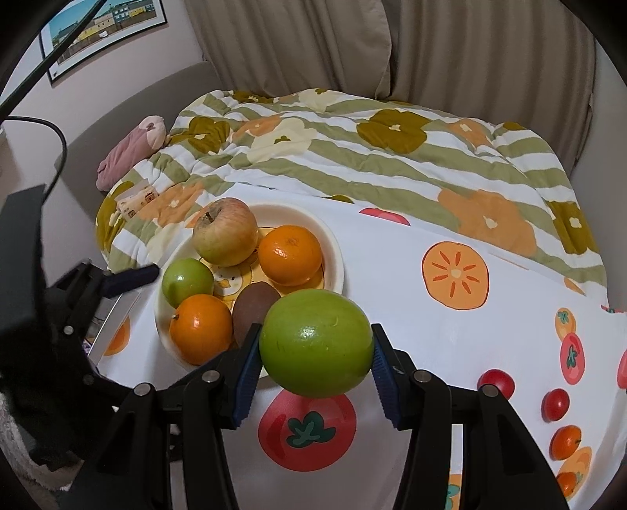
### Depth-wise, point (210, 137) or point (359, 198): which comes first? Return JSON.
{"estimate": "point (359, 198)"}

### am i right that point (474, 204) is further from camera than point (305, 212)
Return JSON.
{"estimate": true}

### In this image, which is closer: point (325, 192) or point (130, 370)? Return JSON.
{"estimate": "point (130, 370)"}

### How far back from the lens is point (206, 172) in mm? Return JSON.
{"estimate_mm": 762}

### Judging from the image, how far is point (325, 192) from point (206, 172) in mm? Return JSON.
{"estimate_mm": 472}

